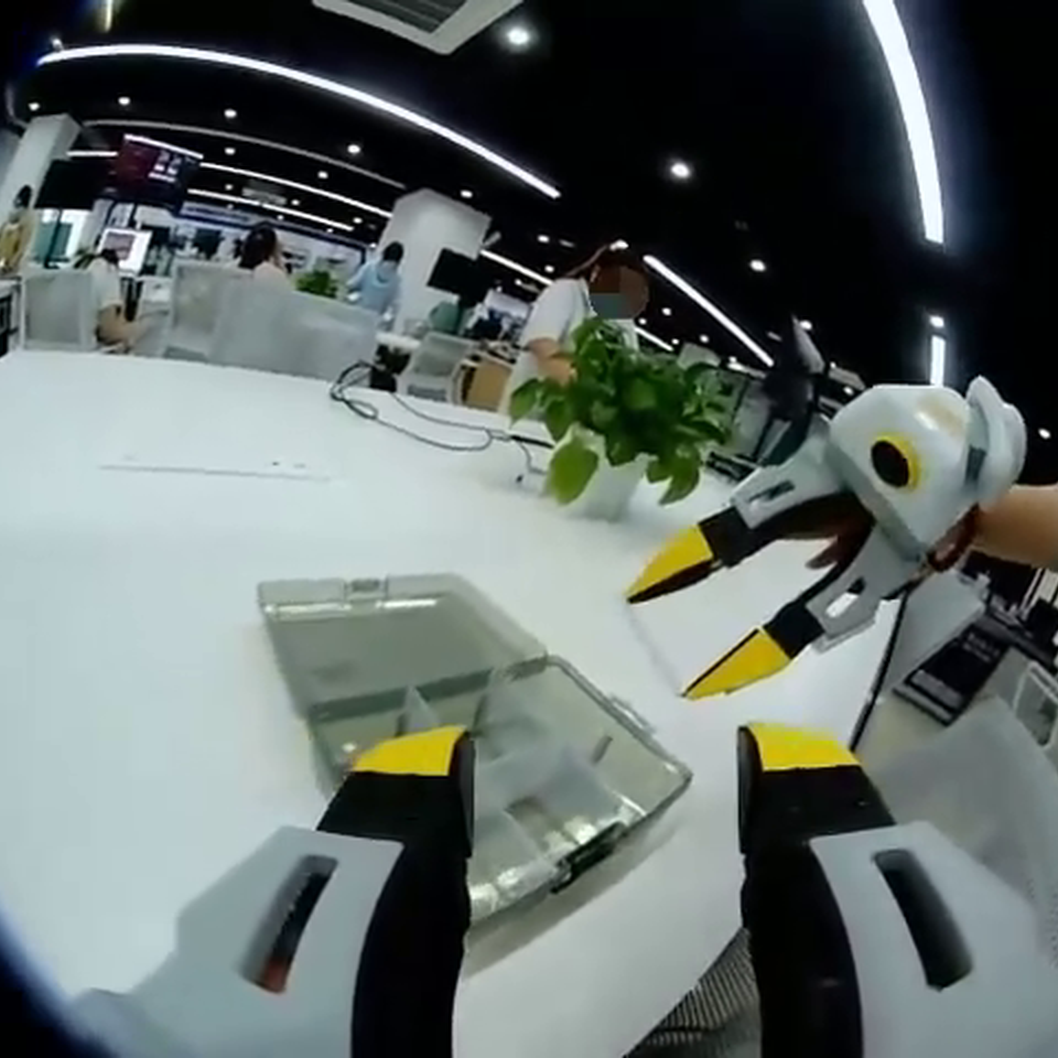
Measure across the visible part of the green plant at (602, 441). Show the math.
Real span: about 27.5 cm
Opposite edges: (552, 493), (678, 366)
Span in the image = sqrt((678 - 552)^2 + (493 - 366)^2) = 179 px
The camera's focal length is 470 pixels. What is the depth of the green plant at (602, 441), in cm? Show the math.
Depth = focal length * real span / span in the image = 470 * 27.5 / 179 = 72.2 cm
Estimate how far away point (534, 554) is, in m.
0.530
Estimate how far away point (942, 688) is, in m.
2.394
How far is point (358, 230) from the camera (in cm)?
456.3
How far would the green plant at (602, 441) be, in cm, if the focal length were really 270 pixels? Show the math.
Depth = focal length * real span / span in the image = 270 * 27.5 / 179 = 41.5 cm
